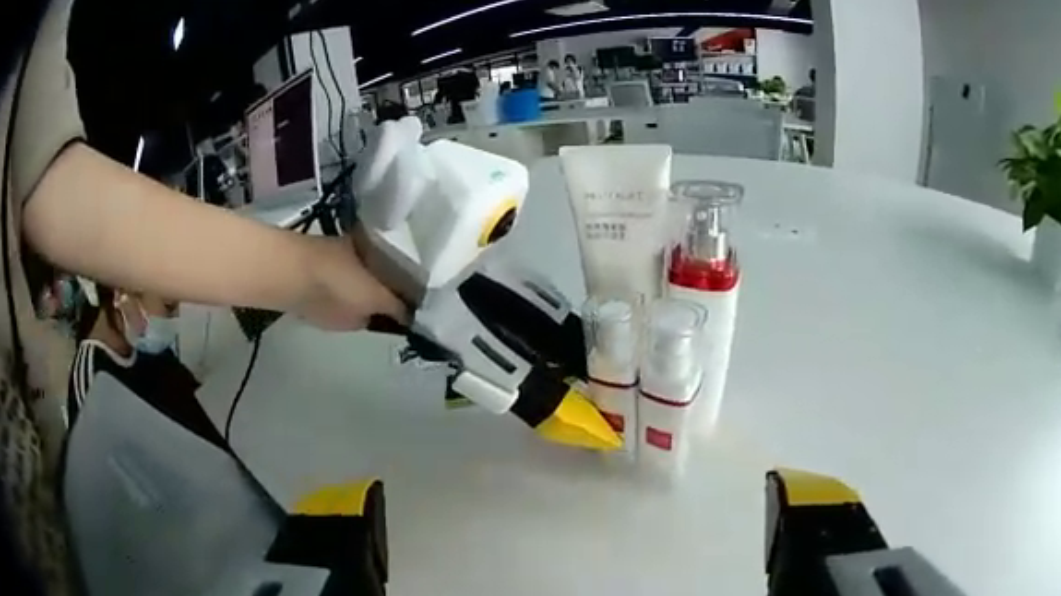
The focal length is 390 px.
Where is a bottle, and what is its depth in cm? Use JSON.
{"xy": [670, 375], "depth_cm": 17.3}
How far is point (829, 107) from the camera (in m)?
1.912
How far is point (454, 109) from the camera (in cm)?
349.8
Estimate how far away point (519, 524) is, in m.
0.207
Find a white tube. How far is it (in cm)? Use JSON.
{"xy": [617, 185], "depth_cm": 19.6}
